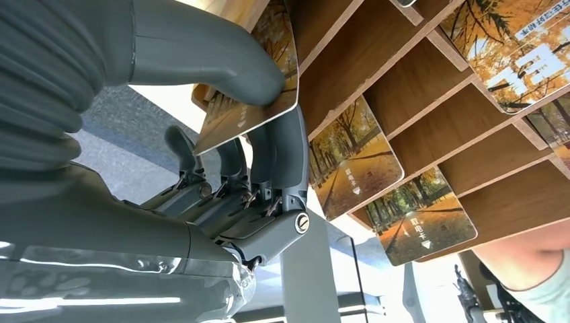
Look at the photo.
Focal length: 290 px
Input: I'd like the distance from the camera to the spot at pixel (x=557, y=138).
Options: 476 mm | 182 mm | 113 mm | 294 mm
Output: 113 mm
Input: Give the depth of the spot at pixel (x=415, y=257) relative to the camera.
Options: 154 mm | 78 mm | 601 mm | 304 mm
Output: 154 mm
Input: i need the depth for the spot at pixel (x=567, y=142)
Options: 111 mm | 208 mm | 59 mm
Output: 111 mm
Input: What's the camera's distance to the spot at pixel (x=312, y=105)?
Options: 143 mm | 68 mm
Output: 143 mm
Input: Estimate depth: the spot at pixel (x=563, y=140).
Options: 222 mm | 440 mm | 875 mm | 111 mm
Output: 111 mm
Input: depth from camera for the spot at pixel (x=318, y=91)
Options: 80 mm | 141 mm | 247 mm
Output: 141 mm
